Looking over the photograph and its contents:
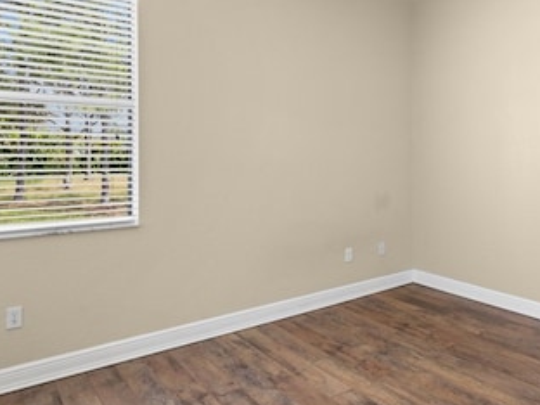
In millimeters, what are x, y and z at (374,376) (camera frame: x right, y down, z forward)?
(643, 1021, 2874)

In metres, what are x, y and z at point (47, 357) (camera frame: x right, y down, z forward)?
(-1.25, 0.87, 3.10)

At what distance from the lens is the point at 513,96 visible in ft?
11.8

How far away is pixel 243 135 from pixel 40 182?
1336 mm

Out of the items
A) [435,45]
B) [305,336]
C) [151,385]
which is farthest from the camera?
[435,45]

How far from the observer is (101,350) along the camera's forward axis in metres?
3.24

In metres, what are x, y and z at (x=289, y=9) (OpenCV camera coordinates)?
(0.18, -1.57, 3.73)

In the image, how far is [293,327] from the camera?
12.1ft

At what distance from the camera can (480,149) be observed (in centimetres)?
390

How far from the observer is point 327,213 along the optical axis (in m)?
4.13

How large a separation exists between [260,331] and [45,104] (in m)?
2.08

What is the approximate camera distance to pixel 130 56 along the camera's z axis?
10.4 feet

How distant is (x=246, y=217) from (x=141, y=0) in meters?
1.67

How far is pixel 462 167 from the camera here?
13.4ft

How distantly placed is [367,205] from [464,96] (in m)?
1.33

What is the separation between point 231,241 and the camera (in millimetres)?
3659

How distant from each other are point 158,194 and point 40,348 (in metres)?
1.09

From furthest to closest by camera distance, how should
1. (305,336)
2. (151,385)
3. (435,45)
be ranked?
(435,45) → (305,336) → (151,385)

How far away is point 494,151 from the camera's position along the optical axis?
3791 millimetres

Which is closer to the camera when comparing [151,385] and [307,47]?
[151,385]

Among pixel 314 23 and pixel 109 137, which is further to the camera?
pixel 314 23

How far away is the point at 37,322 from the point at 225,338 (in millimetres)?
1180
